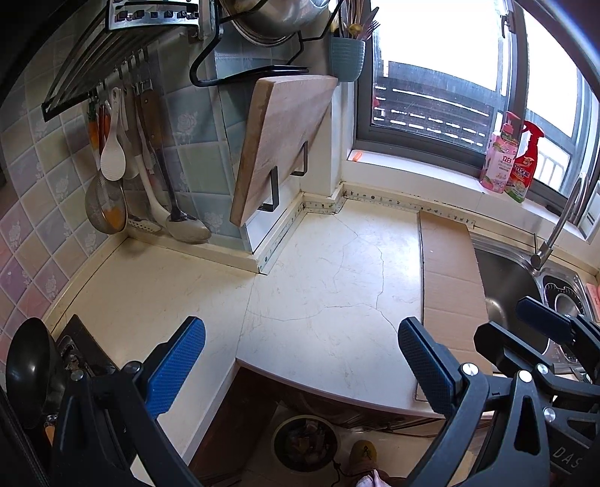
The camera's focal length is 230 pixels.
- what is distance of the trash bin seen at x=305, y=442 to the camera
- around 26.5in
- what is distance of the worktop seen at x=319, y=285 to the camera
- around 17.5in
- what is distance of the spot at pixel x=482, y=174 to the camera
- around 20.2in
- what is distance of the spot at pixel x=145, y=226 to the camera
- around 17.5in
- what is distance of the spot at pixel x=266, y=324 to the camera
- around 15.3in
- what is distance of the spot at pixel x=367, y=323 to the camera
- around 14.8in
